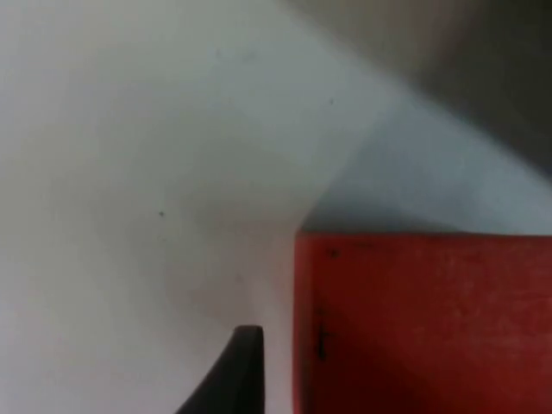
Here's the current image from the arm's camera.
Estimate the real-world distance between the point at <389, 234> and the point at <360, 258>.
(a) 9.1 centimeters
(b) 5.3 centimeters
(b)
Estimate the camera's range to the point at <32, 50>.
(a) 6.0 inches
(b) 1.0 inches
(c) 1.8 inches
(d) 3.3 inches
(a)
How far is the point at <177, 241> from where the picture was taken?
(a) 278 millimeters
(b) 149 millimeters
(b)
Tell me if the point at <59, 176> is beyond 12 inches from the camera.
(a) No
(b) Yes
(a)
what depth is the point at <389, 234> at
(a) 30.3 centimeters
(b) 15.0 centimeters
(b)
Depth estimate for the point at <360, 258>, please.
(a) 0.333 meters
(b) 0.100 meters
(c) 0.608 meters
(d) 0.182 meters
(b)
